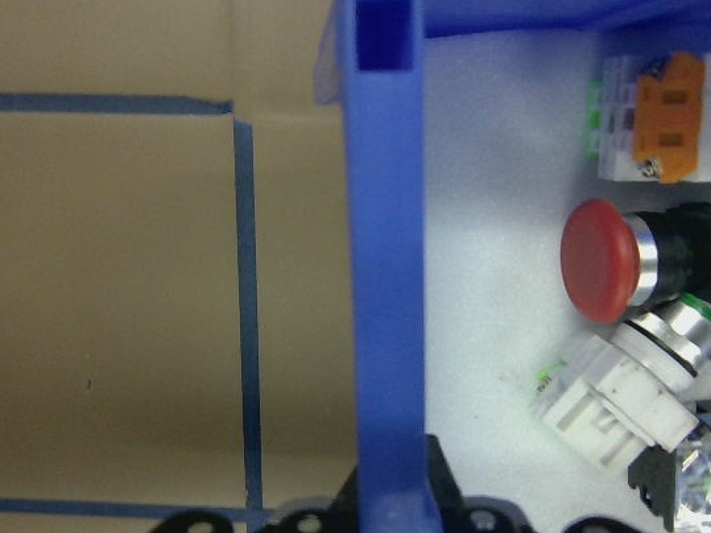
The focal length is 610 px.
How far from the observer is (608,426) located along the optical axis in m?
0.28

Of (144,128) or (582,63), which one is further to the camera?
(144,128)

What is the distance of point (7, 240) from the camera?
344 mm

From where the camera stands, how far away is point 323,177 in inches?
12.96

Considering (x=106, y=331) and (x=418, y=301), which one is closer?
(x=418, y=301)

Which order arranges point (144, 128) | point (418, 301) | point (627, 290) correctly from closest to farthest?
point (418, 301) < point (627, 290) < point (144, 128)

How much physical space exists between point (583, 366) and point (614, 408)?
2.2 cm

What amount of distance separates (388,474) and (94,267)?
286 mm

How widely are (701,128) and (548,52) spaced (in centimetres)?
7.1

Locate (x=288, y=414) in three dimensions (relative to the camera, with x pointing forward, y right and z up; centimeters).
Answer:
(36.0, -4.0, -8.7)

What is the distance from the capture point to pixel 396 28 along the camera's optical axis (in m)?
0.09

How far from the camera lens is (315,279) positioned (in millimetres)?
342

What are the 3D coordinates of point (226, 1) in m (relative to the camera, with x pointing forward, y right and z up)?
(0.311, -0.067, 0.136)

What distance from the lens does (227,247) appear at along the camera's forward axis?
33.9 cm

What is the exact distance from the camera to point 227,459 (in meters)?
0.37

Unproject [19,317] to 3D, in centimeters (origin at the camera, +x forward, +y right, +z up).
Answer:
(35.4, -19.5, -2.9)

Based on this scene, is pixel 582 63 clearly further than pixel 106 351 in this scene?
No

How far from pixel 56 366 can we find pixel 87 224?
88 millimetres

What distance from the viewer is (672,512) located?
277mm

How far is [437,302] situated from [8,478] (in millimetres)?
288

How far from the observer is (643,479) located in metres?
0.29

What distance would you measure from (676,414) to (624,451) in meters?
0.03

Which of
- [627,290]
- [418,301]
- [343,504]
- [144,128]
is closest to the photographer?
[418,301]
